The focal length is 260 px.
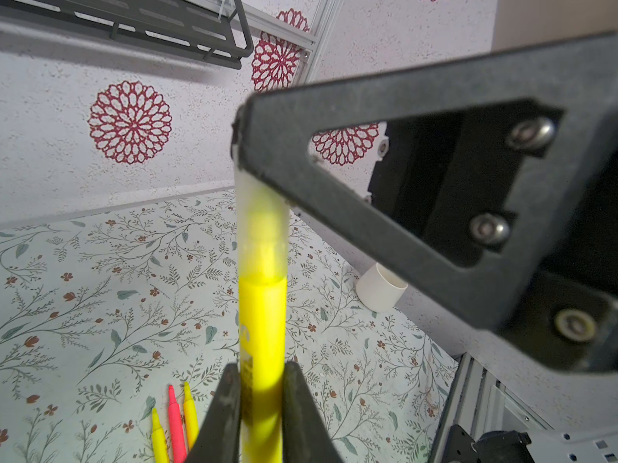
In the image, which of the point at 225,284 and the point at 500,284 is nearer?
the point at 500,284

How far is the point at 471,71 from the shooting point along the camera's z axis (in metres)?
0.064

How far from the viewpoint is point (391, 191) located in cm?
10.1

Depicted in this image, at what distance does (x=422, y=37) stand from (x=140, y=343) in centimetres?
78.6

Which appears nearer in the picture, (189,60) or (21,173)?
(21,173)

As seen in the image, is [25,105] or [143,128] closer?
[25,105]

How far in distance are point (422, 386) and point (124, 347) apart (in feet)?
1.825

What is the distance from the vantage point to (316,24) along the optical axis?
0.703 metres

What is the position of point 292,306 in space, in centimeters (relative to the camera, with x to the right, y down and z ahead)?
(-3.9, 15.1, 55.9)

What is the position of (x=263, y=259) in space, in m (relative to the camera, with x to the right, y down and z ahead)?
(-0.013, 0.007, 0.073)

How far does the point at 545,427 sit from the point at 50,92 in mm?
1128

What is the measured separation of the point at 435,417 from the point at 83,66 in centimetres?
85.8

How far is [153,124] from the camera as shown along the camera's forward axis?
20.79 inches

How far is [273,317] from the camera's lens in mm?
78

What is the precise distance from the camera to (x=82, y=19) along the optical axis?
28.9cm

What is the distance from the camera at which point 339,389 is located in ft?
1.561

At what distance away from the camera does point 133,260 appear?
456 millimetres
